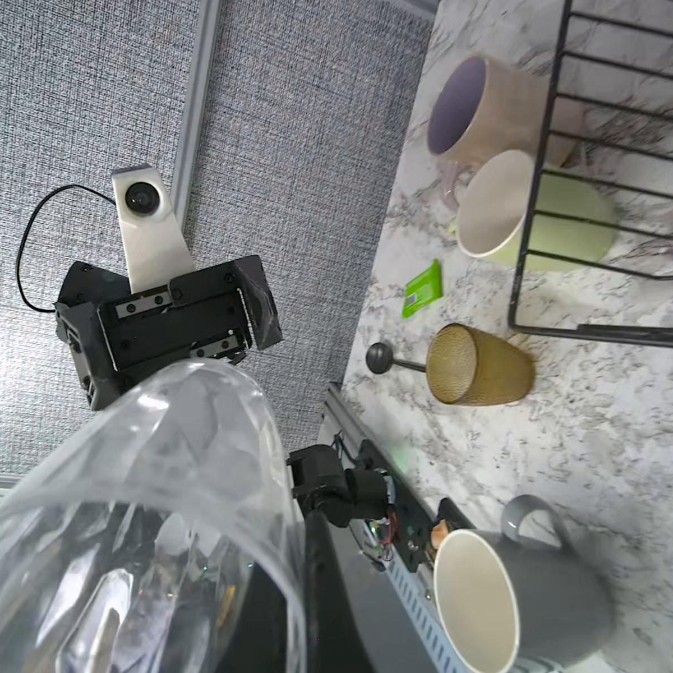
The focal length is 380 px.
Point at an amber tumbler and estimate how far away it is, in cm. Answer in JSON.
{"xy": [482, 372], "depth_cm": 33.0}
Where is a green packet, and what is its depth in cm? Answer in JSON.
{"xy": [425, 286], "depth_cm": 53.8}
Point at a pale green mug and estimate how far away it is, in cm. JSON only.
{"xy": [496, 194], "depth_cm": 34.3}
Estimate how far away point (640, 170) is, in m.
0.30
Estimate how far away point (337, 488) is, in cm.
47.4
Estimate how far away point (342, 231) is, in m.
0.79
